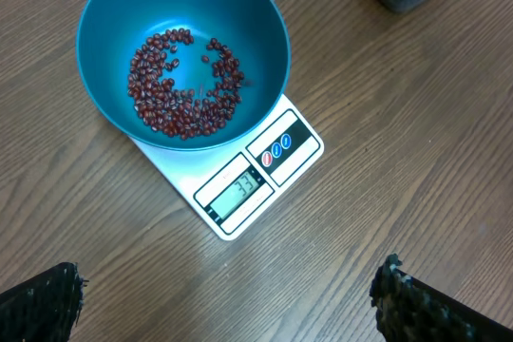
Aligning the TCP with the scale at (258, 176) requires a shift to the right.
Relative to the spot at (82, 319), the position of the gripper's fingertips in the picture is higher.
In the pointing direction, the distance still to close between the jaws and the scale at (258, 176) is 21 centimetres.
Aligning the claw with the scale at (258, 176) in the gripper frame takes 3 centimetres right and 7 centimetres down.
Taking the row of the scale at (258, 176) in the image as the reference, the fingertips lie below it.
